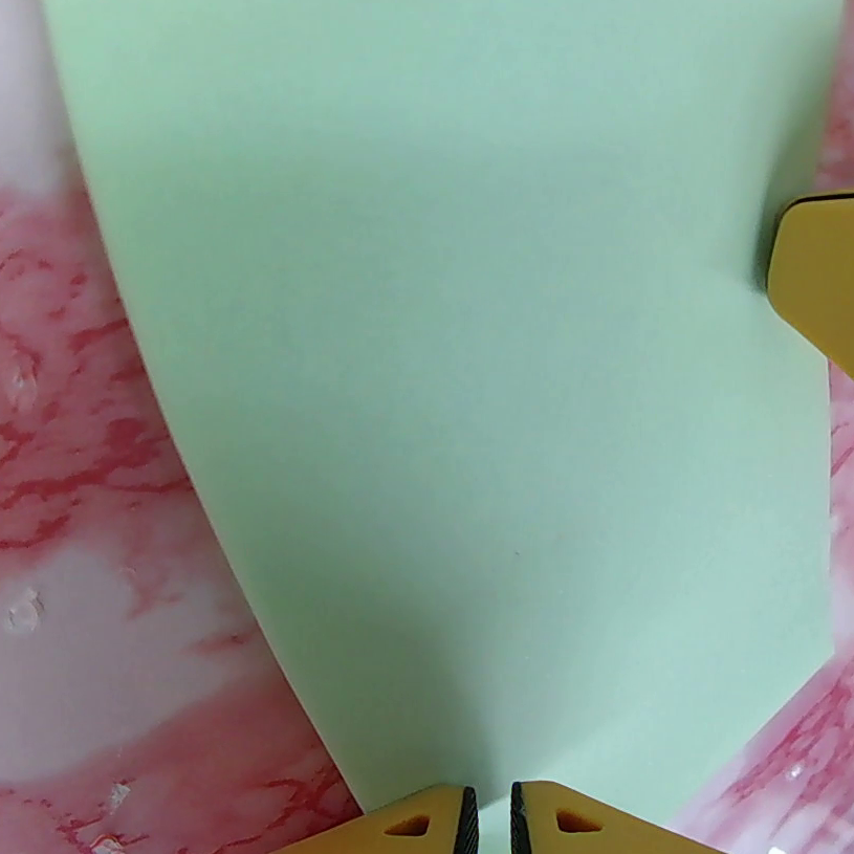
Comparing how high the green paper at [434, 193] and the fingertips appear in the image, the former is higher.
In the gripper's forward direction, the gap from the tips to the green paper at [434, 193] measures 0.6 centimetres.
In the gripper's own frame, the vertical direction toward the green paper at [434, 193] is up.
